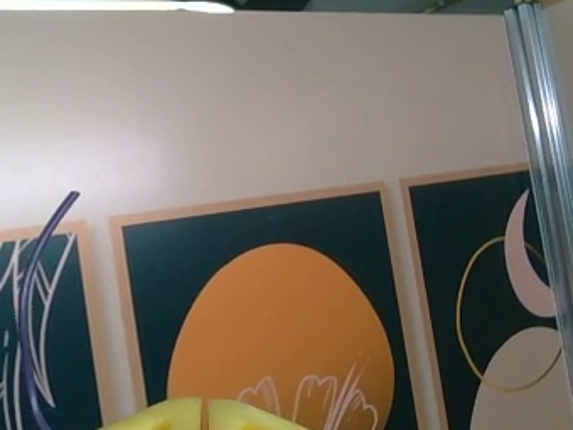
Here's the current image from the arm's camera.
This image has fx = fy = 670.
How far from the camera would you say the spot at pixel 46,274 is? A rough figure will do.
22 inches.
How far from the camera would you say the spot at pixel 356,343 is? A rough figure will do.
29 inches.
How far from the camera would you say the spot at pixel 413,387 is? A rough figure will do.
30 inches.
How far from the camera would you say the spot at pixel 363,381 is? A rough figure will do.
29 inches.
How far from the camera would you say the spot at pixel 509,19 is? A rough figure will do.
36 inches.
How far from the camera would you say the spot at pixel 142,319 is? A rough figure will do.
24 inches.
